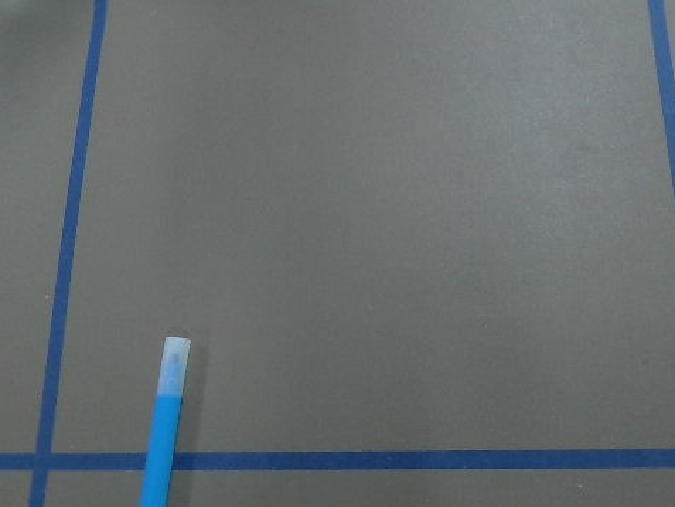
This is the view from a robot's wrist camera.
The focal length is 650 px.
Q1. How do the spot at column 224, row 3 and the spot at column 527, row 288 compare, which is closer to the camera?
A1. spot at column 527, row 288

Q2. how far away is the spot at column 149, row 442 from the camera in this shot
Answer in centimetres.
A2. 39.5

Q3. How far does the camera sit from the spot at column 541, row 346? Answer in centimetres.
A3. 37.8

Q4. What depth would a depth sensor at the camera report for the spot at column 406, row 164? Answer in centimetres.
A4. 42.6

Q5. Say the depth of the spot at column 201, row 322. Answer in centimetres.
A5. 42.0

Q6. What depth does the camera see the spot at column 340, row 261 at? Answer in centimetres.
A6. 41.5

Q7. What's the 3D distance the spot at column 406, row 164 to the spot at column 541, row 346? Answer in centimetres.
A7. 14.3

